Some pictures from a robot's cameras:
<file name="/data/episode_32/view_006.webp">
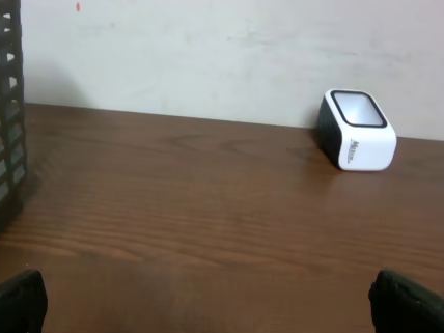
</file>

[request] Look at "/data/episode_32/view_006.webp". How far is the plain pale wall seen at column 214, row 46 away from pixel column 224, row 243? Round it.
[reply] 34cm
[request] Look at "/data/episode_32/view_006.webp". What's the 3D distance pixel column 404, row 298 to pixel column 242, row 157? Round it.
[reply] 44cm
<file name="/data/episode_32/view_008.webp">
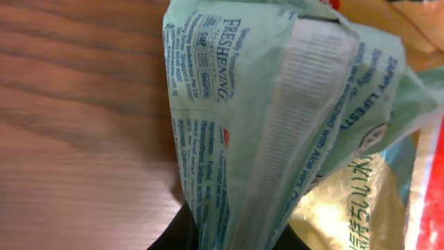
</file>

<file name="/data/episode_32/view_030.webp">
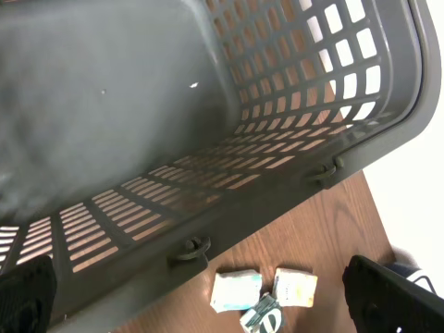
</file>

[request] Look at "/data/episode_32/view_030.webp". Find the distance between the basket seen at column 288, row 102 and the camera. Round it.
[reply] 38cm
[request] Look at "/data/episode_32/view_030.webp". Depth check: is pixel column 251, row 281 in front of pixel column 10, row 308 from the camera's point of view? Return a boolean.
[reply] false
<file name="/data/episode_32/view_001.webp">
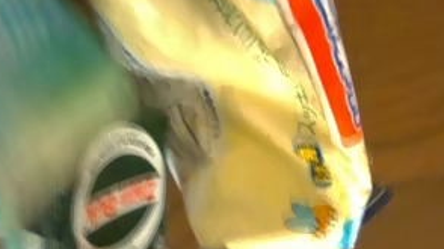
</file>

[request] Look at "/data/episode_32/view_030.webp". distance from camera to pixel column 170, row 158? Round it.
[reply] 41cm
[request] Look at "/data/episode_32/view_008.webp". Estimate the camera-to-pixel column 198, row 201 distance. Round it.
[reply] 7cm
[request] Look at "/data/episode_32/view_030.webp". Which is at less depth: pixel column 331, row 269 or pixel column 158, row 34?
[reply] pixel column 158, row 34
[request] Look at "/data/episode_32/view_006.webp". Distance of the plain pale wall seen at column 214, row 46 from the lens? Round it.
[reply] 55cm
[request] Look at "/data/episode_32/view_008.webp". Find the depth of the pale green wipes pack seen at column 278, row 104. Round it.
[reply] 5cm
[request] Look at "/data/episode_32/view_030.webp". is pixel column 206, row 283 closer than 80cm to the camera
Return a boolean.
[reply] true
